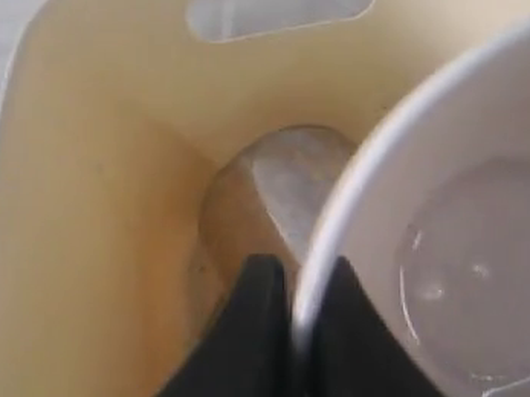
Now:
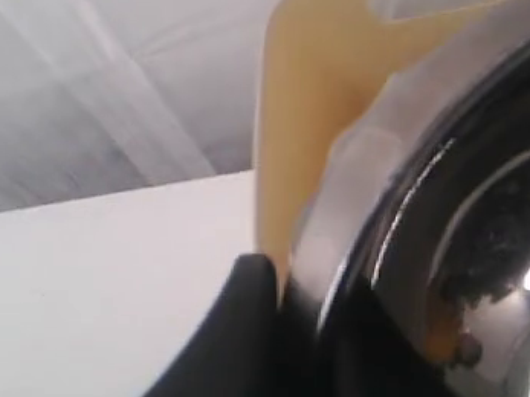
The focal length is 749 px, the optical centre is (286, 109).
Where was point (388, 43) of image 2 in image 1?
[220, 72]
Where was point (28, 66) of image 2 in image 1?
out of view
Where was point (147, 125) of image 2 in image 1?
out of view
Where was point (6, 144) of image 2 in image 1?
out of view
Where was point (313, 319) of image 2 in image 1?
on the gripper
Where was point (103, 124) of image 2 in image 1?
out of view
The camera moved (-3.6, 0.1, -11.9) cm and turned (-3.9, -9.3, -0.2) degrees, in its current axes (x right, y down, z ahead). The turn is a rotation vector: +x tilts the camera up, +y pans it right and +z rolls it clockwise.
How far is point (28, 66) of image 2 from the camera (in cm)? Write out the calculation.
Match in image 1: out of view, so can't triangulate
Depth ≈ 53.9 cm
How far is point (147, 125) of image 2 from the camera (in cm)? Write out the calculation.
Match in image 1: out of view, so can't triangulate
Depth ≈ 58.8 cm
